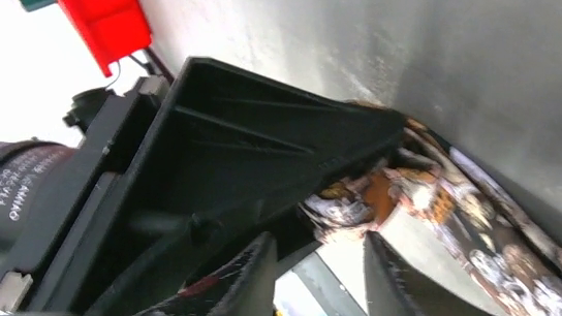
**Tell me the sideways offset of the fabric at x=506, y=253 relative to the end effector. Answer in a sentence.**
The left-right offset of the fabric at x=506, y=253 with respect to the end effector is 6.3 cm to the right.

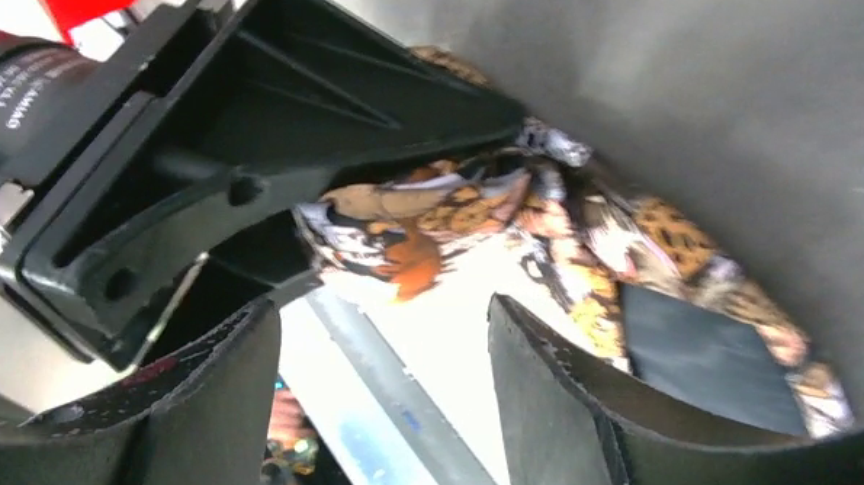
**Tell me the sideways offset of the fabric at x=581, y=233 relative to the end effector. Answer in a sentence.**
The left-right offset of the fabric at x=581, y=233 with respect to the end effector is 5.6 cm to the right.

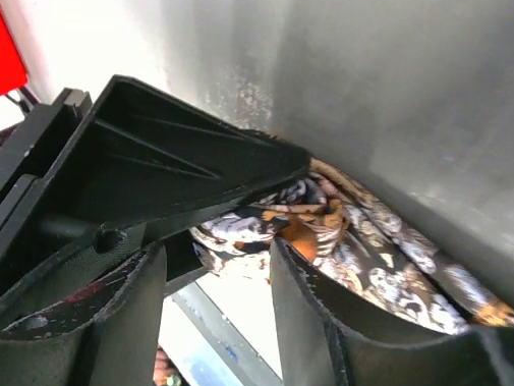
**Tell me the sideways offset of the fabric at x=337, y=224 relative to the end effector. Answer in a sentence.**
The left-right offset of the fabric at x=337, y=224 with respect to the end effector is 4.3 cm to the right.

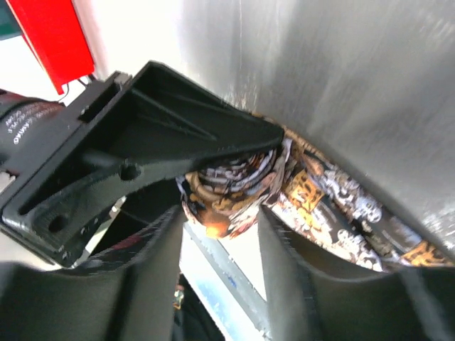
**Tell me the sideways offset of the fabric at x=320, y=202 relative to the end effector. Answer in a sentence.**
The left-right offset of the fabric at x=320, y=202 with respect to the end effector is 5.3 cm to the right.

